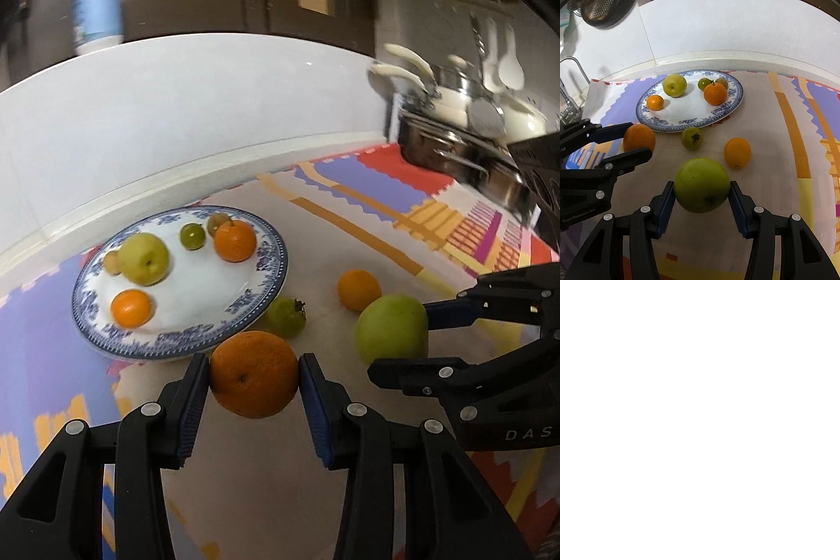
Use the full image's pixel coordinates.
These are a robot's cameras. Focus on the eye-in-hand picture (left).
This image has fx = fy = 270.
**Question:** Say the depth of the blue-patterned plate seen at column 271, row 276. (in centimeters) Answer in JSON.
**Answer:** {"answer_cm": 22.5}

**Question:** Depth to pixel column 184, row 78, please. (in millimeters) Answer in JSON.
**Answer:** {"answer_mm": 241}

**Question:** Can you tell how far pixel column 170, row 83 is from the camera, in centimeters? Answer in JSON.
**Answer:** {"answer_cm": 23.5}

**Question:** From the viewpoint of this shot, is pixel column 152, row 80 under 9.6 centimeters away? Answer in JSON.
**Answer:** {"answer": false}

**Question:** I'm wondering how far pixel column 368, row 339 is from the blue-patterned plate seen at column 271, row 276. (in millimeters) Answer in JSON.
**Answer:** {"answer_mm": 108}

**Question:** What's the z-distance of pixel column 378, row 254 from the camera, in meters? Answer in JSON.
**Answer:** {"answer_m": 0.273}

